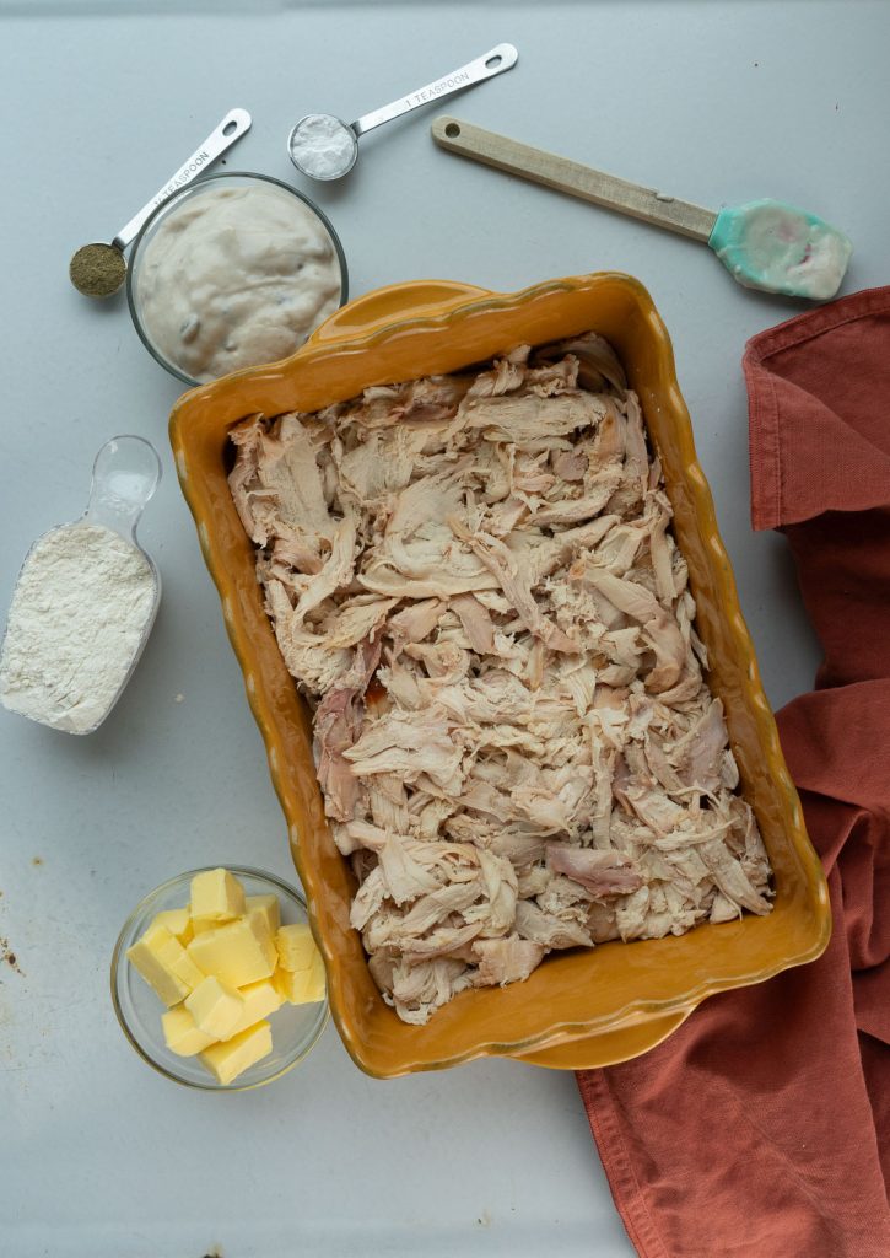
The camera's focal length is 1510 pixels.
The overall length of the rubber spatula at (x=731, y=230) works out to 22.8 cm.
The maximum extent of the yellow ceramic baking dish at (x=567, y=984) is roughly 36.9 cm.
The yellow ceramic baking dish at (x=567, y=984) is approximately 22.5 cm in width.
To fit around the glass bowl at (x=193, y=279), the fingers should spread 10.7 cm.
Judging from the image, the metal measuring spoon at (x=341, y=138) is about 13.0 cm long.
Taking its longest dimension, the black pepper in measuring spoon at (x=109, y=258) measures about 12.8 cm.
